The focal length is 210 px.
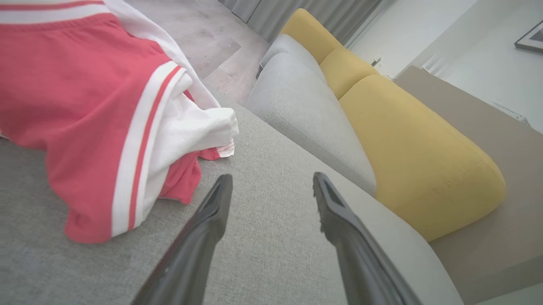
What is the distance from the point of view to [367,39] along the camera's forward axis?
2.68 m

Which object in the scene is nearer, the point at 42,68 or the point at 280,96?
the point at 42,68

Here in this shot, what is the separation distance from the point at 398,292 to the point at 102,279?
0.17 m

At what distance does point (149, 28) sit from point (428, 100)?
1634 millimetres

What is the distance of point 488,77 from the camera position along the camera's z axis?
129.4 centimetres

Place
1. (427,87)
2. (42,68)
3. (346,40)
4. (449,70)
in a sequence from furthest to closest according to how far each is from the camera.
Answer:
1. (346,40)
2. (449,70)
3. (427,87)
4. (42,68)

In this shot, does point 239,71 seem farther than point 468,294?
Yes

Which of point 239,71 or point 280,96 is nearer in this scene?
point 280,96

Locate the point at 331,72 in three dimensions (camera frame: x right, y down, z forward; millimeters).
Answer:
(610, -902, 2074)

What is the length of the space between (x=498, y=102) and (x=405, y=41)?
107.8 cm

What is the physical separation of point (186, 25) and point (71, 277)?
6.240 ft

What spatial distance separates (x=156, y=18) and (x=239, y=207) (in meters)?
1.64

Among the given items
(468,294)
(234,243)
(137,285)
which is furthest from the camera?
(468,294)

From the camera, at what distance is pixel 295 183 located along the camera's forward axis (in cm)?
33.4

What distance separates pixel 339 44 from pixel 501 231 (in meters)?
2.60

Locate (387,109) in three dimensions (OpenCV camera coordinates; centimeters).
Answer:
(62.6, -27.9, 110.6)

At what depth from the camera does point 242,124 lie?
14.47 inches

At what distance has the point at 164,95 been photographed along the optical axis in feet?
0.49

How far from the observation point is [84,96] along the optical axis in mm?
120

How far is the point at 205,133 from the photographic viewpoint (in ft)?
0.56

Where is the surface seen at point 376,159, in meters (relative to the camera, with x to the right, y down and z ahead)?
(0.488, -0.008, 0.959)

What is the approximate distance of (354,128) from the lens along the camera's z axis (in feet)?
4.11

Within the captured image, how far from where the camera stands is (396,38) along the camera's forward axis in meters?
2.08
